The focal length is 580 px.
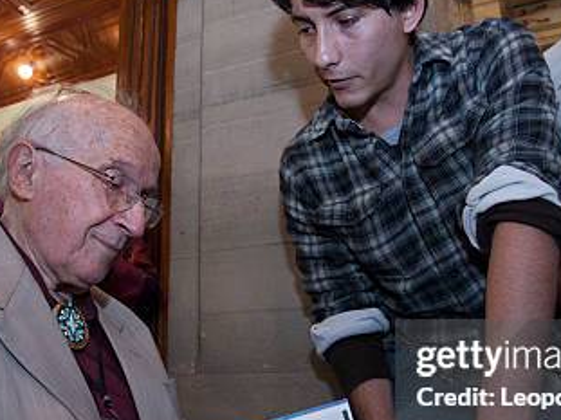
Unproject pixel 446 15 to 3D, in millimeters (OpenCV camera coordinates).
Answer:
(591, -688, 2087)

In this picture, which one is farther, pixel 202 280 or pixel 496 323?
pixel 202 280

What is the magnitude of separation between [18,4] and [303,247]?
6.48 metres

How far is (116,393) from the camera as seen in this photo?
50.8 inches

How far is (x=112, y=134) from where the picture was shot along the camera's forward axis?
139 cm

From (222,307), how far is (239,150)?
2.05 feet

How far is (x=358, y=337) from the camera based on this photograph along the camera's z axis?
1336 mm

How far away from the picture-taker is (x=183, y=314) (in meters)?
2.28

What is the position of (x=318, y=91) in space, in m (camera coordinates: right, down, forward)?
(0.14, -0.44, 2.21)

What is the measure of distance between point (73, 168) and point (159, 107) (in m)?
1.23

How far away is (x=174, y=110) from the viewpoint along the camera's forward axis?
99.4 inches

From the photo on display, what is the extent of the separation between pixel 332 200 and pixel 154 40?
157 centimetres

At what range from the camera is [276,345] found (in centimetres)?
207

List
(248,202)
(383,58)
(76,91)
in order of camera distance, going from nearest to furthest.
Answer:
(383,58)
(76,91)
(248,202)

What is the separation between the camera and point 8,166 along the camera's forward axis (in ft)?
4.49

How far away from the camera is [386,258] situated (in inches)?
51.5

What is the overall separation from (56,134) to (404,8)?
83 centimetres

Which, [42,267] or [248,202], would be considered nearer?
[42,267]

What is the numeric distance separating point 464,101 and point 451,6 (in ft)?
3.67

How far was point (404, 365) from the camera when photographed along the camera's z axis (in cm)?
131

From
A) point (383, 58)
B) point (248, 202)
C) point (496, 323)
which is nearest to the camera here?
point (496, 323)

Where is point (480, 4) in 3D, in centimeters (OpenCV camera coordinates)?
(167, -170, 488)

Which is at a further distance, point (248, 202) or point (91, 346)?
point (248, 202)
